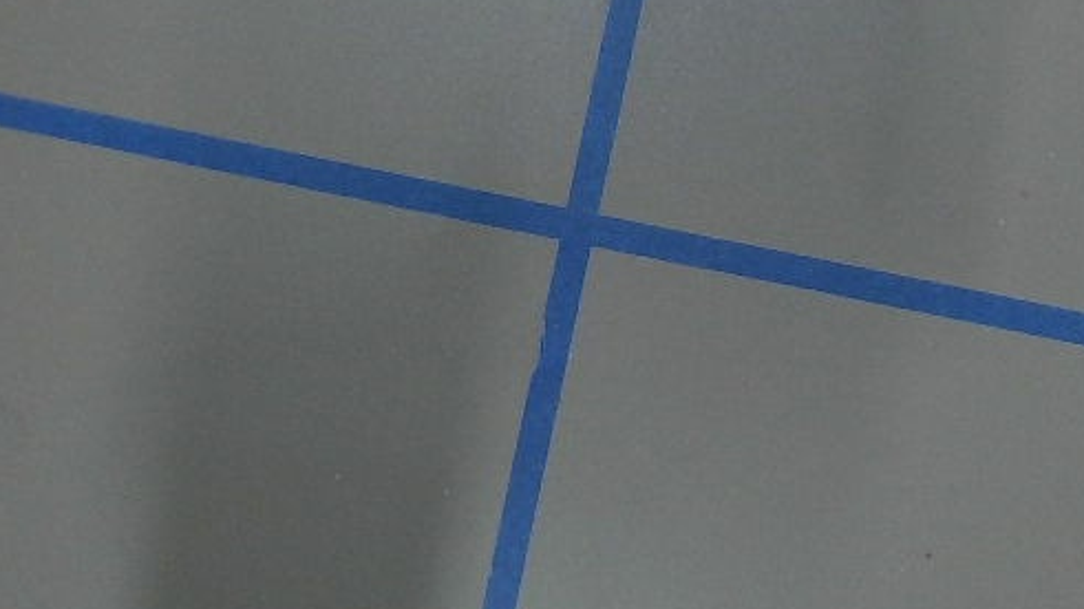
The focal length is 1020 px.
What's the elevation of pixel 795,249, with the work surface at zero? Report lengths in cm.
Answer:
0.0 centimetres
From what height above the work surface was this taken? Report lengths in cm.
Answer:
31.3 centimetres
